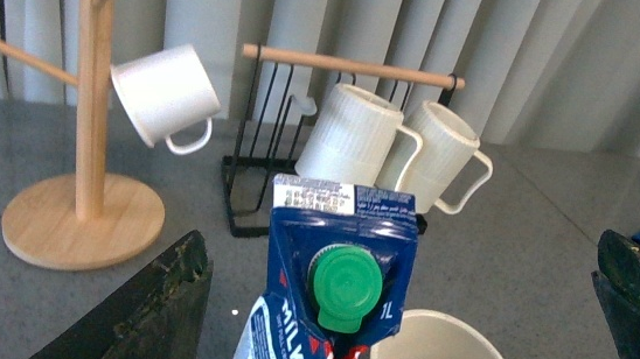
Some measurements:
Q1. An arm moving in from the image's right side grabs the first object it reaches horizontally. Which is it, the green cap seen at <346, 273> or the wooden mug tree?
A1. the green cap

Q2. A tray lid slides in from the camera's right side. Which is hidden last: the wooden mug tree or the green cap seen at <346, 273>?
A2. the wooden mug tree

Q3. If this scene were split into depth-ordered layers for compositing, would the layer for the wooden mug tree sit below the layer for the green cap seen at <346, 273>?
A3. yes

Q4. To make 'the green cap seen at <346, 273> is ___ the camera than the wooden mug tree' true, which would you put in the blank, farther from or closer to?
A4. closer to

